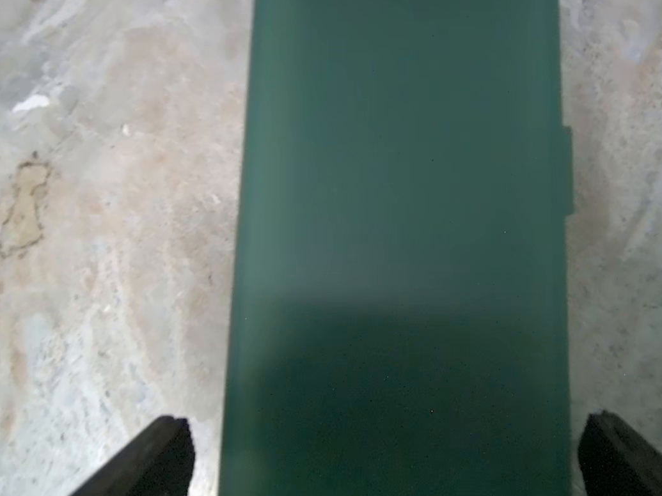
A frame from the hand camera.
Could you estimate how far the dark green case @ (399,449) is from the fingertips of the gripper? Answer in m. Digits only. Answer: 0.010
